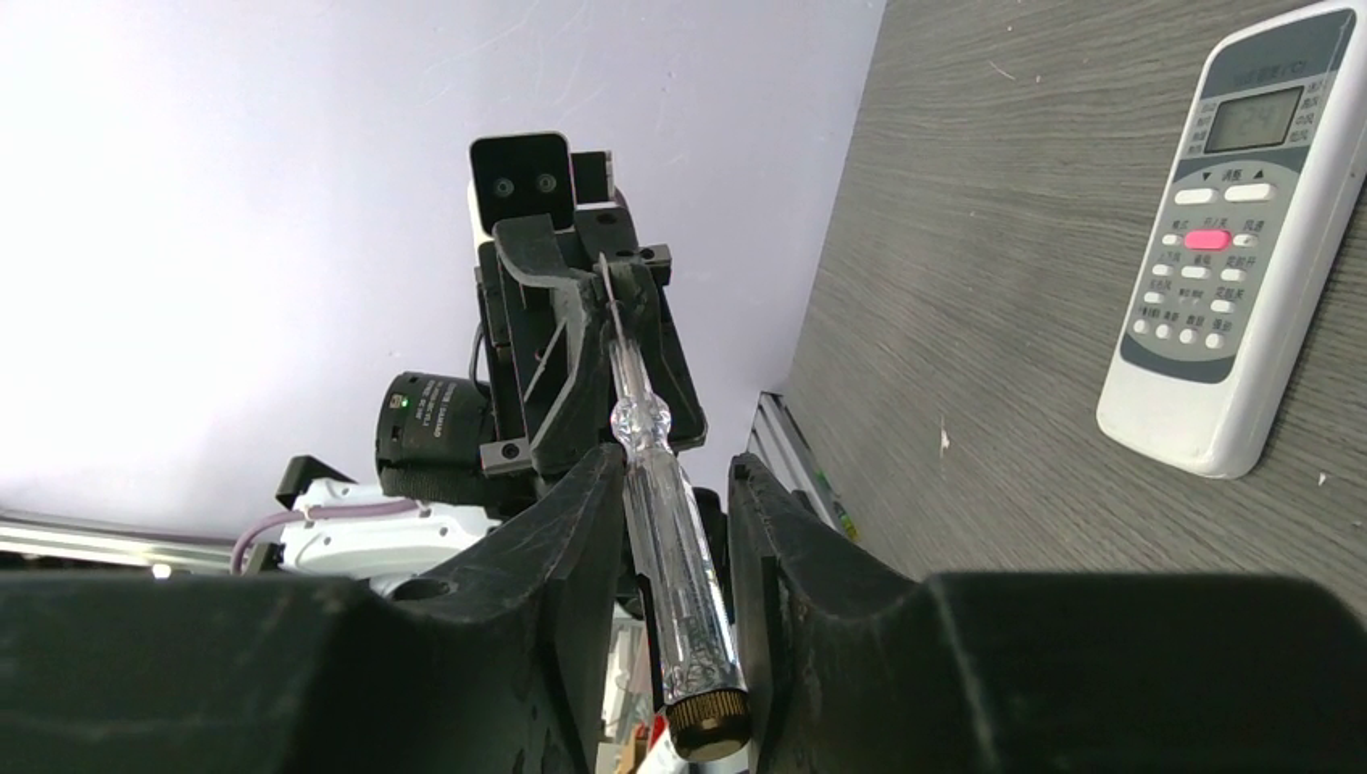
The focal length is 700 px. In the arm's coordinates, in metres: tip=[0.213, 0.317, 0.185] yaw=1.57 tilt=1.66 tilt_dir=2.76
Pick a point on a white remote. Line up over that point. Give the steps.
White remote: at (1264, 178)
Going straight down, the gripper lands at: (1361, 606)
Error right in the image ≈ 0.084 m, ignoring height (the point only appears left of the landing spot because of the viewpoint)
Error up in the image ≈ 0.075 m
Image right, in the arm's axes = (cos(yaw), sin(yaw)) = (cos(1.57), sin(1.57)) = (0.001, 1.000)
Image up, in the arm's axes = (-sin(yaw), cos(yaw)) = (-1.000, 0.001)
Move = error right × image right + error up × image up = 0.084 × (0.001, 1.000) + 0.075 × (-1.000, 0.001) = (-0.075, 0.084) m
Goal = tip + move = (0.213, 0.317) + (-0.075, 0.084) = (0.138, 0.401) m
Distance to move = √((-0.075)² + 0.084²) = 0.113 m
Lined up before the move (within 0.02 m)? 0.113 ≥ 0.02, so no
